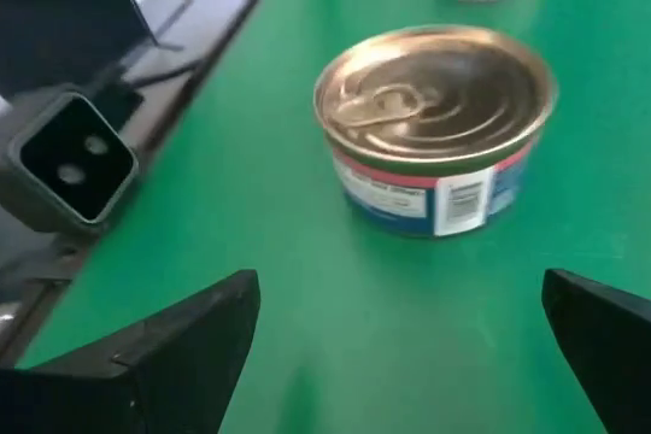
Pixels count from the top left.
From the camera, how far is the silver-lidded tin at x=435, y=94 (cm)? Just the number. 14.4
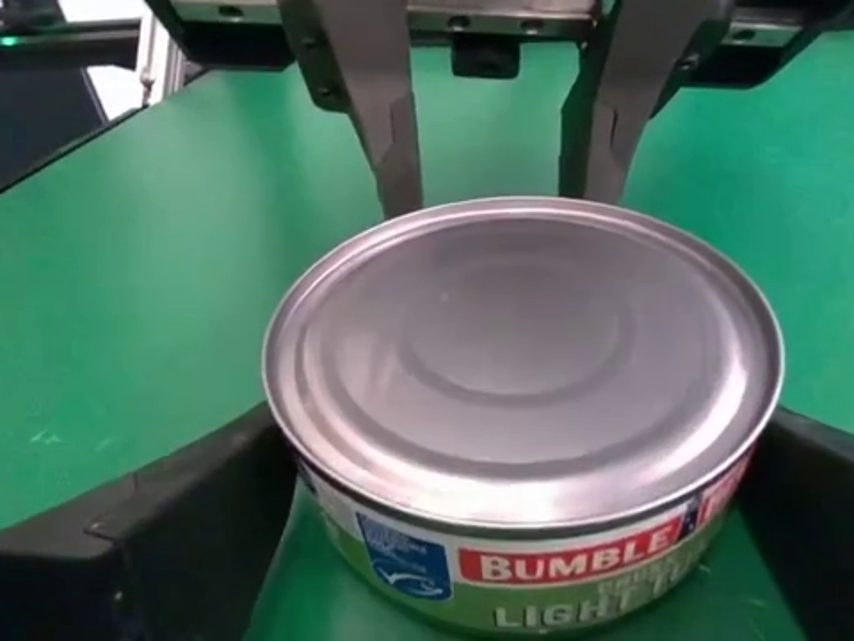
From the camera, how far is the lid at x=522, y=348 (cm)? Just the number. 9.1
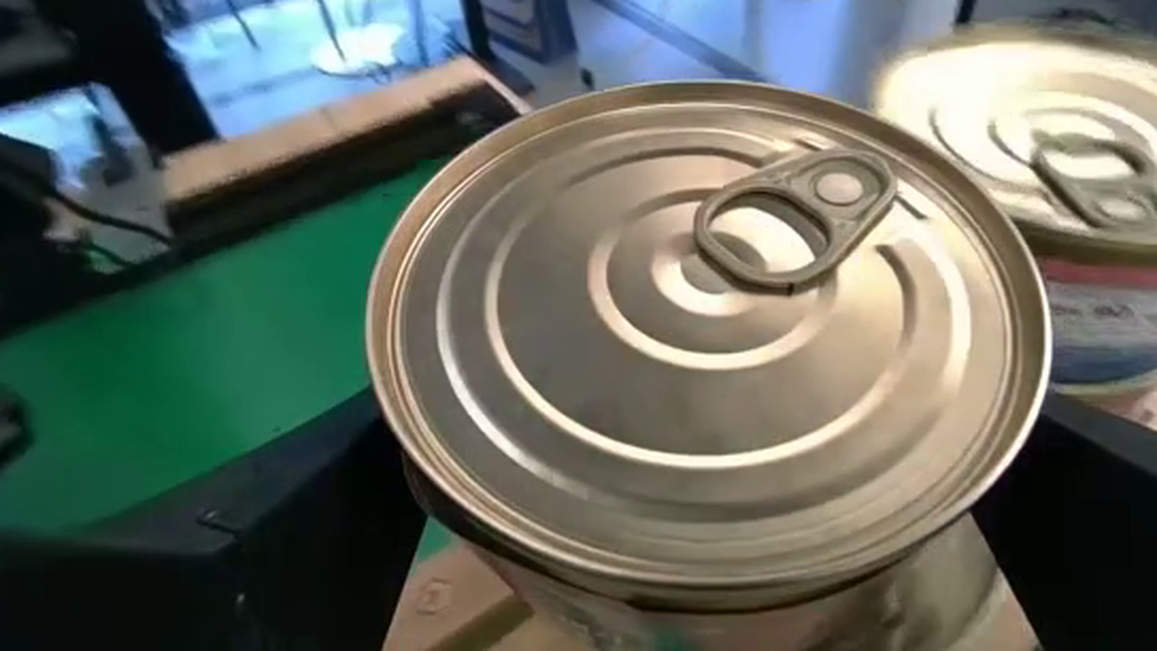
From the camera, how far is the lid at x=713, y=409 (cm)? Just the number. 7.7
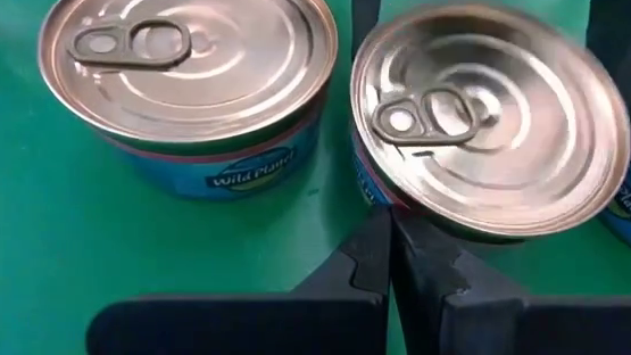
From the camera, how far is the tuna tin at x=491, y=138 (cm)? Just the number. 10.4
